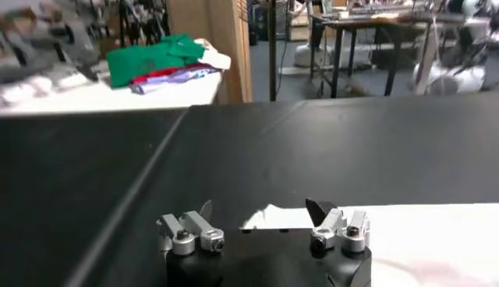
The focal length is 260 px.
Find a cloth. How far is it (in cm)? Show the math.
Position in the image: (134, 61)
Opposite edges: (110, 70), (201, 46)
Size in the image = sqrt((201 - 110)**2 + (70 - 46)**2) = 94 px
Actual size ~ 28.1 cm
Depth = focal length * actual size / size in the image = 260 * 28.1 / 94 = 77.7 cm
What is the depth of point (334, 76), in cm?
221.9
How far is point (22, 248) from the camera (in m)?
0.266
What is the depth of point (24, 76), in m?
0.898
